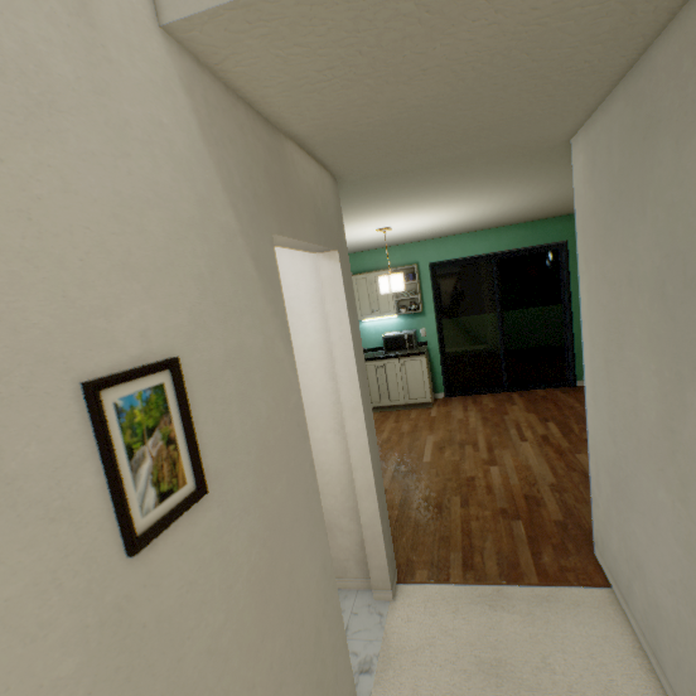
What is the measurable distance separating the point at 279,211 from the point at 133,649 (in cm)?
127

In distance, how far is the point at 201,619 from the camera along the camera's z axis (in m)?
0.81

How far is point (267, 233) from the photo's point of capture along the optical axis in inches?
52.9

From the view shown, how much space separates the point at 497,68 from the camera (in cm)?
132

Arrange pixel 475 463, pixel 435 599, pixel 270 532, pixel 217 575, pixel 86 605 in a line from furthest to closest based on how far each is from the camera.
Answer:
pixel 475 463 → pixel 435 599 → pixel 270 532 → pixel 217 575 → pixel 86 605

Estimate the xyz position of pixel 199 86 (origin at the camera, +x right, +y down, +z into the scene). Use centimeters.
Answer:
(-37, -66, 107)

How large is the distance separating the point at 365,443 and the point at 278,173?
4.77 feet

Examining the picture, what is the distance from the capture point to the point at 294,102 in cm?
136

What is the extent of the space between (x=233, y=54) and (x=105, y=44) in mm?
380

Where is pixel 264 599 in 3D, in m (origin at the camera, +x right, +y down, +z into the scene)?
(-0.22, 0.66, 1.04)

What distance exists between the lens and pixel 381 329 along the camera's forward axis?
658 centimetres

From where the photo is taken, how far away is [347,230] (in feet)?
13.5

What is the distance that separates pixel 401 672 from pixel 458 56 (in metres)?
2.57

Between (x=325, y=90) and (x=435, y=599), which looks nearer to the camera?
(x=325, y=90)

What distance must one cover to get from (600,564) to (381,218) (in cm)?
313

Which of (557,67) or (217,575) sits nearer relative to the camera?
(217,575)

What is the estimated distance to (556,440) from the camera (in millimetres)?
4219

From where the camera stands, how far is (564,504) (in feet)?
10.0

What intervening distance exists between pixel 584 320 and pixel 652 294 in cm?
85

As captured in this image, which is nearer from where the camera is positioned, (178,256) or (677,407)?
(178,256)

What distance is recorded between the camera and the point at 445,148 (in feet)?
6.64

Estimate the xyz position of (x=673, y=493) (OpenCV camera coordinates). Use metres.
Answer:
(1.19, 0.53, 1.40)

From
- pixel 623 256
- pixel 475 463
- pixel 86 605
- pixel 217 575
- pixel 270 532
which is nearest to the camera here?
pixel 86 605
